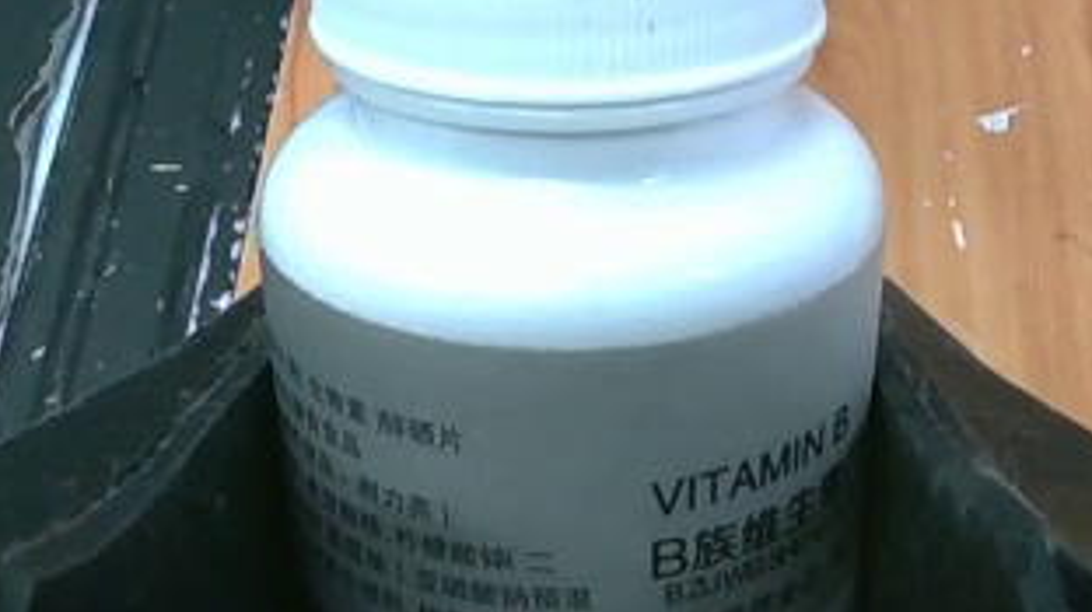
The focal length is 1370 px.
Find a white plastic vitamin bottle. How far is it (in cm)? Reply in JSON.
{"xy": [561, 194], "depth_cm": 9.1}
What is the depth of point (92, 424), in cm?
9.7
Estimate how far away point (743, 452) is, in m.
0.095
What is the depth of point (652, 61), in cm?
8.8
